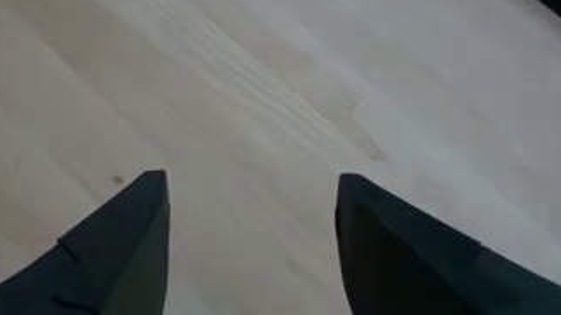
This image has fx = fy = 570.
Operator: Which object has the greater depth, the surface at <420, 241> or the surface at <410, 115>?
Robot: the surface at <410, 115>
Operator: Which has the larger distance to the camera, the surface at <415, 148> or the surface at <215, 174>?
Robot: the surface at <415, 148>
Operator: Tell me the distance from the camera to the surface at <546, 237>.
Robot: roughly 14.5 inches
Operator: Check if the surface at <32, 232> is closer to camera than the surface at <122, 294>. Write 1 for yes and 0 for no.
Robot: 0
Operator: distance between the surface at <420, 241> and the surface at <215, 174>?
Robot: roughly 9.2 inches
